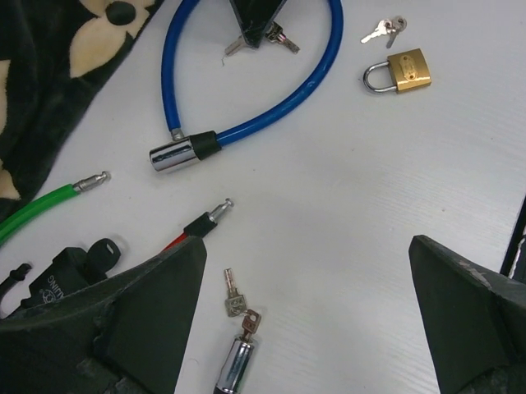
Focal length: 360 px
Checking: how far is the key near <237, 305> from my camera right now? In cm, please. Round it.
30
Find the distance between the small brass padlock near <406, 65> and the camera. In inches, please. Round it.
13
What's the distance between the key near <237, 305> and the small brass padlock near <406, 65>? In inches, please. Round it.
10
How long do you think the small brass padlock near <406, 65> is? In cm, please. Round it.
6
